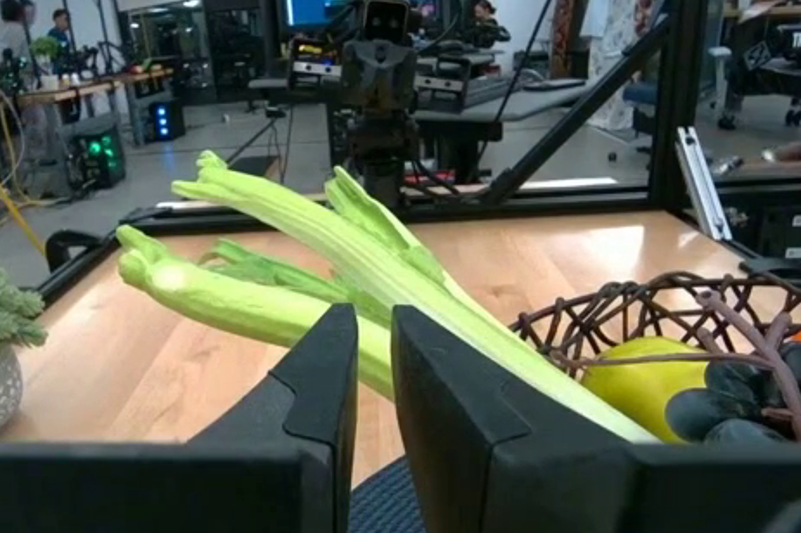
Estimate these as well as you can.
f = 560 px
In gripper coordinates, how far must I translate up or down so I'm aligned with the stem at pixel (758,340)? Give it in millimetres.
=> down by 31 mm
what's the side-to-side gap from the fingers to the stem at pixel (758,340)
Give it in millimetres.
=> right by 122 mm
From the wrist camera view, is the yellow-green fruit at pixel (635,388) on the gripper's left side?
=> no
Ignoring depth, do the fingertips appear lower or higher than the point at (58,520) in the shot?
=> higher
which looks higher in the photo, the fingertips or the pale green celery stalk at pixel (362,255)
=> the pale green celery stalk at pixel (362,255)
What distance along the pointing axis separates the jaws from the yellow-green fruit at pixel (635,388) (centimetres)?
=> 7.4 cm
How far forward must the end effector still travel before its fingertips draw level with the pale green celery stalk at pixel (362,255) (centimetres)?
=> 8.2 cm
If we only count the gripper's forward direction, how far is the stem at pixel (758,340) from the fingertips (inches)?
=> 2.1 in
